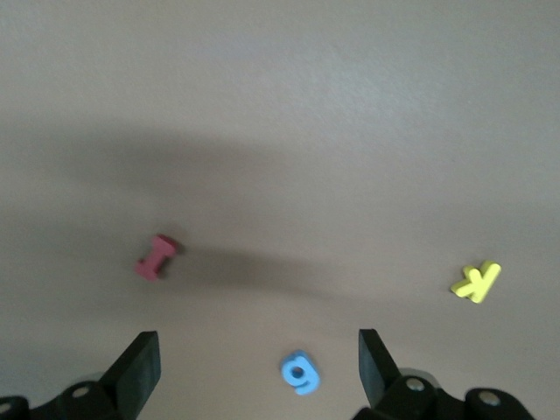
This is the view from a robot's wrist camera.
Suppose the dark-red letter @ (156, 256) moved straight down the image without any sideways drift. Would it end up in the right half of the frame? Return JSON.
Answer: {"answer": "no"}
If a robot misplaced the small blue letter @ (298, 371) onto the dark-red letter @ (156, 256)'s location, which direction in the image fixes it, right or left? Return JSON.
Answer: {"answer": "right"}
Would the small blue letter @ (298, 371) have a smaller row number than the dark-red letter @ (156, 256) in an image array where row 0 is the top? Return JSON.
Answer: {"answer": "no"}
